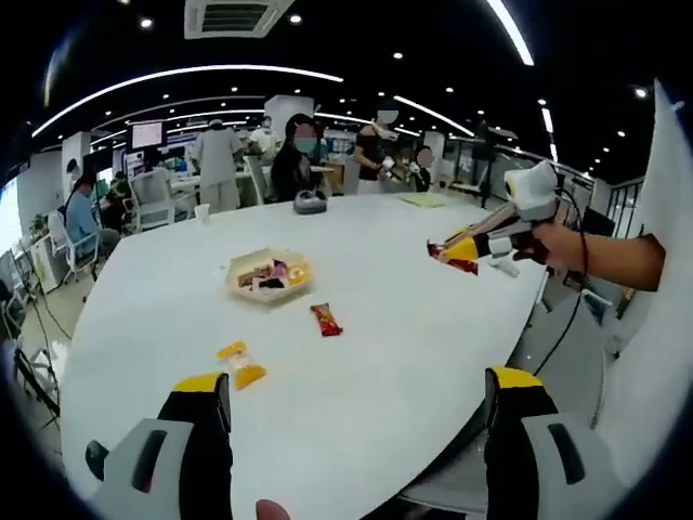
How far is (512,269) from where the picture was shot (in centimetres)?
64.7

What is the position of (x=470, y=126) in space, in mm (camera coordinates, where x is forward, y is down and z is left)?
(4333, -3425, -2882)

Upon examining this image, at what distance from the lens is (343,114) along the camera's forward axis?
489.9 cm

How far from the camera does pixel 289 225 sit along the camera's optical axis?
843mm

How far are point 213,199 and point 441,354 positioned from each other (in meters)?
2.433

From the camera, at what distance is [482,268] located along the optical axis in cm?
66.1

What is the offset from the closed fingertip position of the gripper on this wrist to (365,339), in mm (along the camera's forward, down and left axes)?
(253, 75, -24)

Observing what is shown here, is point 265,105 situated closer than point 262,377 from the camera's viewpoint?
No

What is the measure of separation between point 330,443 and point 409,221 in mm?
946

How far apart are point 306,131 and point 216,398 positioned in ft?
4.964

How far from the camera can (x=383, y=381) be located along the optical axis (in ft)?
0.991

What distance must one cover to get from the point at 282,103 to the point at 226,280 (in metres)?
5.777

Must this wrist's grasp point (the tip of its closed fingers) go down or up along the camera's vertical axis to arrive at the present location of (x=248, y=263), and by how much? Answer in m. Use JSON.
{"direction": "up", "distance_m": 0.056}

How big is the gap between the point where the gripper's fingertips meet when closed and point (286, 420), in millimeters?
198

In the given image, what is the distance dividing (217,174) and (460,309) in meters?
2.360

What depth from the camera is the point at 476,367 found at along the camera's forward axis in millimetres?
322

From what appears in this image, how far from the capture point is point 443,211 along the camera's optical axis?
4.251 ft

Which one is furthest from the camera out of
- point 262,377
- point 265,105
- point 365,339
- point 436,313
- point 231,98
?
point 265,105

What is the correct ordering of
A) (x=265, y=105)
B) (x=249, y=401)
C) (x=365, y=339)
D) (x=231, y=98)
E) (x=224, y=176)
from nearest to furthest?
(x=249, y=401), (x=365, y=339), (x=224, y=176), (x=231, y=98), (x=265, y=105)

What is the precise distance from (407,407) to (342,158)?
5.305 metres

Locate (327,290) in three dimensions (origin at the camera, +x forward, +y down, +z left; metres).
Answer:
(0.496, 0.054, 0.056)

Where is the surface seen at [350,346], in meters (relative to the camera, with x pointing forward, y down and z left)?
(0.362, 0.132, 0.005)

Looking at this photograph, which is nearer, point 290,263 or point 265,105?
point 290,263

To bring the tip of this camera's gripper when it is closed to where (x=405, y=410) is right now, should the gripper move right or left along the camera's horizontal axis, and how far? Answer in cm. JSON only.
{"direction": "right", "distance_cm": 7.3}

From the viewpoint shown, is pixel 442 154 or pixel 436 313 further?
pixel 442 154

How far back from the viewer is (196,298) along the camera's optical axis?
415 millimetres

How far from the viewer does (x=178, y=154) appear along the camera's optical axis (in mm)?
4048
